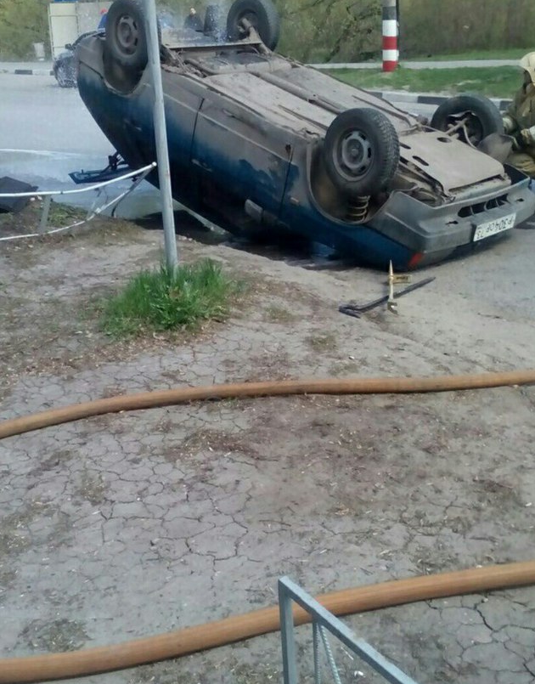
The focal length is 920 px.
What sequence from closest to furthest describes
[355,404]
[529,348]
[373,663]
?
[373,663] → [355,404] → [529,348]

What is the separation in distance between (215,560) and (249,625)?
0.47 meters

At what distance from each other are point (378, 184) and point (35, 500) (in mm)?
3368

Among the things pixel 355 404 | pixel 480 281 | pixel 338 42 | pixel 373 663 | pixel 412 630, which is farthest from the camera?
pixel 338 42

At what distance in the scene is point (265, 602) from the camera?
310 centimetres

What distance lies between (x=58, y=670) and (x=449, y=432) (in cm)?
207

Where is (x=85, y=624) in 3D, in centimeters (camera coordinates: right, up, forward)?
(-59, -92, 306)

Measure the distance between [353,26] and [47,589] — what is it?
980 inches

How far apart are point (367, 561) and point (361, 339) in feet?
6.71

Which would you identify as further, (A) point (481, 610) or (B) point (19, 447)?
(B) point (19, 447)

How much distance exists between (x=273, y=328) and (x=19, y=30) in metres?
33.5

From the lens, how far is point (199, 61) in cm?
762

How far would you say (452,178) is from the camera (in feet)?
21.5

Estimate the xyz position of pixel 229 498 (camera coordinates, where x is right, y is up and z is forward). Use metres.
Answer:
(-0.15, -0.62, 3.69)

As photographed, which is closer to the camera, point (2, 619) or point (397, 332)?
point (2, 619)

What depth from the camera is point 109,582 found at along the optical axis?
3246 mm

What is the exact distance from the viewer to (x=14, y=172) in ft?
35.7

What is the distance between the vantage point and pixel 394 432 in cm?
415

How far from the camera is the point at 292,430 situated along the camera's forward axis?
416 centimetres

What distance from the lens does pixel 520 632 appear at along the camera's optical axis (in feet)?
9.61

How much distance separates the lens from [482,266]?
679 cm

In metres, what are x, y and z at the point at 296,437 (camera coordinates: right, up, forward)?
(0.13, -0.42, 4.11)

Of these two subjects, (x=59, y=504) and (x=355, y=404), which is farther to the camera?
(x=355, y=404)
